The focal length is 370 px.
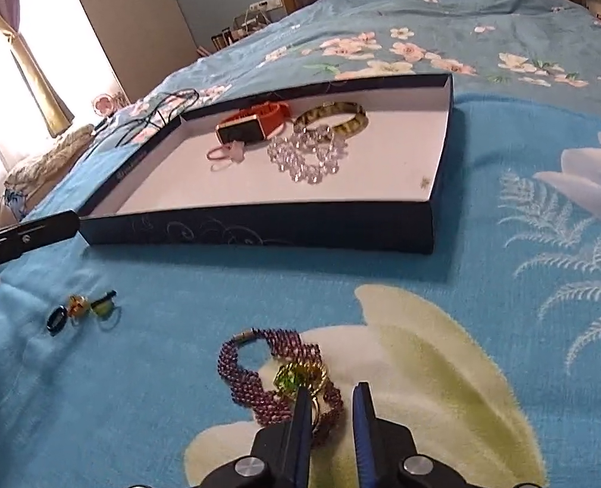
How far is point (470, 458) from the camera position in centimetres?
9.5

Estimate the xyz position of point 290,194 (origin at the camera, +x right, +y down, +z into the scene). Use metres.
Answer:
(-0.007, -0.033, 0.242)

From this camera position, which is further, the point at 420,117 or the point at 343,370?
the point at 420,117

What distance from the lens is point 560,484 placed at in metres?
0.076

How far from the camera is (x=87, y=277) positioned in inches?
10.25

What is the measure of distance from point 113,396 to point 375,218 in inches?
6.40

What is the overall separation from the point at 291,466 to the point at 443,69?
63.7cm

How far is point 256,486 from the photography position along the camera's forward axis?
64 millimetres

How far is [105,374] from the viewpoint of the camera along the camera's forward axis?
0.178 metres

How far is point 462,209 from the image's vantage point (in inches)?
7.31

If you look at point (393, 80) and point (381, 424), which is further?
point (393, 80)

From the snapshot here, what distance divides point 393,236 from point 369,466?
11.7 cm

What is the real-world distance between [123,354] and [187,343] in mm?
46

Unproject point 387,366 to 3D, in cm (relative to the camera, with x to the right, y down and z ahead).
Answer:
(3.4, 4.7, 13.3)

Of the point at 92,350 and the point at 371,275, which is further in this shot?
the point at 92,350

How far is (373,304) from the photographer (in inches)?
6.20

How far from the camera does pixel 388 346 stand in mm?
139
